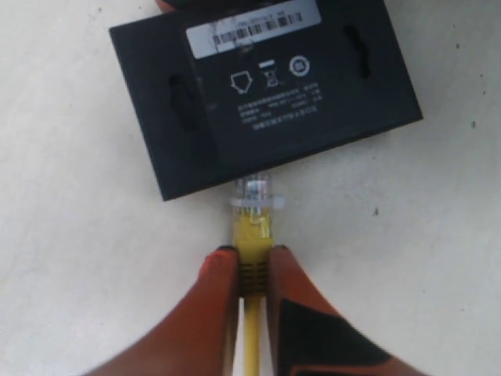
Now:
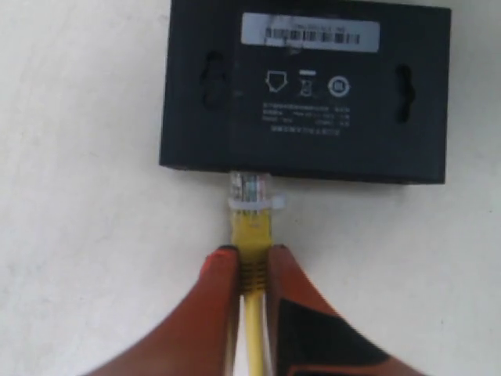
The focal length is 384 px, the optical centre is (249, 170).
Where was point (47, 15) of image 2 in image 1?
[17, 35]
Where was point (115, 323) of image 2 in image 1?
[29, 355]
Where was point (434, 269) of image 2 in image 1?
hidden
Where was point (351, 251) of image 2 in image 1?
hidden
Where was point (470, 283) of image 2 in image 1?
hidden
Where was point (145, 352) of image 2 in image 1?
on the gripper
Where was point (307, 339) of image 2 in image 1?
on the gripper
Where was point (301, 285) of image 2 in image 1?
on the gripper
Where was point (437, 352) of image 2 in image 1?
out of view
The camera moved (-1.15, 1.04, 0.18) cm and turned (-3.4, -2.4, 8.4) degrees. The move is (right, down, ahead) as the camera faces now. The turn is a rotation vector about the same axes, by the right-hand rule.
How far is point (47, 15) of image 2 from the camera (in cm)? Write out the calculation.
Match in image 1: (17, 35)
Lens distortion: small
With the camera's turn undone = (17, 35) rotated by (3.4, 2.4, -8.4) degrees = (15, 47)
Disparity in x = 15 - 47 = -32 px
Pixels from centre = 15 - 249 = -234 px
Depth = (focal length * move right - pixels from centre * move ahead) / disparity = (384 * (-1.15) - (-234) * 0.18) / (-32) = (-441.6 - (-42.12)) / (-32) = -399.48 / (-32) = 12.5 cm
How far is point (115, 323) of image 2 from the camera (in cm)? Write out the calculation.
Match in image 1: (29, 355)
Lens distortion: small
With the camera's turn undone = (29, 355) rotated by (3.4, 2.4, -8.4) degrees = (82, 351)
Disparity in x = 82 - 115 = -33 px
Pixels from centre = 82 - 249 = -167 px
Depth = (focal length * move right - pixels from centre * move ahead) / disparity = (384 * (-1.15) - (-167) * 0.18) / (-33) = (-441.6 - (-30.06)) / (-33) = -411.54 / (-33) = 12.5 cm
